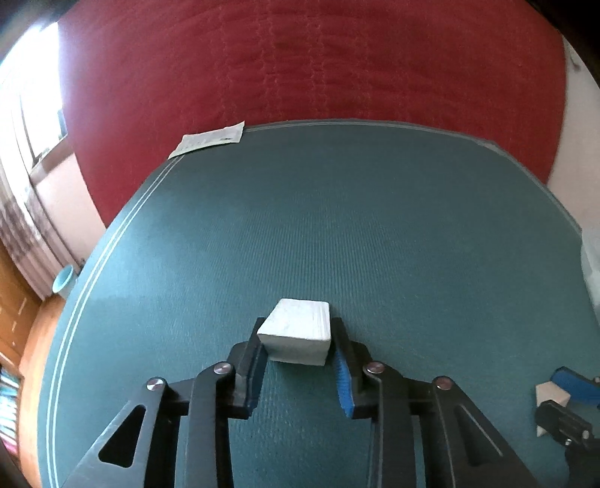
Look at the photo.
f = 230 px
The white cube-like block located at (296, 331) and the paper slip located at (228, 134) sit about 16.2 inches from each other.
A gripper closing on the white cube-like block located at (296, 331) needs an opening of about 1.2 inches.
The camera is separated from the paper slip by 14.7 inches.
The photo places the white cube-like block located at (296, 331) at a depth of 3.8 inches.
